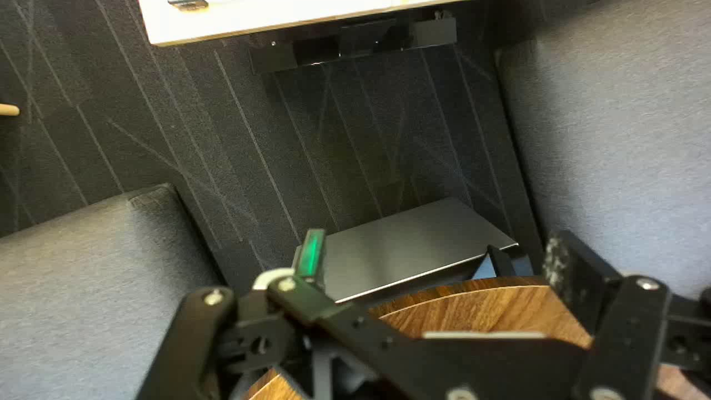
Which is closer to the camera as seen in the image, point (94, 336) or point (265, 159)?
point (94, 336)

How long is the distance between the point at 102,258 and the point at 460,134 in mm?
1096

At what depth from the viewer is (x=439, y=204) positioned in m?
1.35

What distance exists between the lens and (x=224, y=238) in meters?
1.38

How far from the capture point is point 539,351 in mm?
92

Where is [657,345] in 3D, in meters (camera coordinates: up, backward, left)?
(-0.030, -0.085, -0.062)

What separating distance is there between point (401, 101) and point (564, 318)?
1.02m

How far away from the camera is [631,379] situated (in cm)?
7.3

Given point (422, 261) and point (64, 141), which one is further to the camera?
point (64, 141)

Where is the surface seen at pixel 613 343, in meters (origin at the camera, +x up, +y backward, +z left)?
(-0.030, -0.085, -0.053)

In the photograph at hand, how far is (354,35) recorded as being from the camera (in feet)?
3.94

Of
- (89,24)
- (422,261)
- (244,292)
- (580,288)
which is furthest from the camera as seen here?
(244,292)

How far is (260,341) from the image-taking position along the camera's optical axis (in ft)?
0.37

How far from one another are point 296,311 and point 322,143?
4.096 ft

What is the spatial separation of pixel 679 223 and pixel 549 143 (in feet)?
1.25

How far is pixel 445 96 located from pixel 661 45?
1.871ft

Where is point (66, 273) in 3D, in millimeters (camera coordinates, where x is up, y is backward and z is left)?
(-174, -993, 710)

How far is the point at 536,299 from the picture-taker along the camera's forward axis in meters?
0.39

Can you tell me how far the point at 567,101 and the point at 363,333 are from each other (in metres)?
1.17

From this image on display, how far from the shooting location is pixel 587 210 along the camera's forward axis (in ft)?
3.79

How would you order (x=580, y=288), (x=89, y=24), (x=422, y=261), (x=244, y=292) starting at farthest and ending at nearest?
(x=244, y=292) → (x=89, y=24) → (x=422, y=261) → (x=580, y=288)

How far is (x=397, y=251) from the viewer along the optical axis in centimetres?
109.0

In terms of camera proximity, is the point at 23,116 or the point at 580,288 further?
the point at 23,116
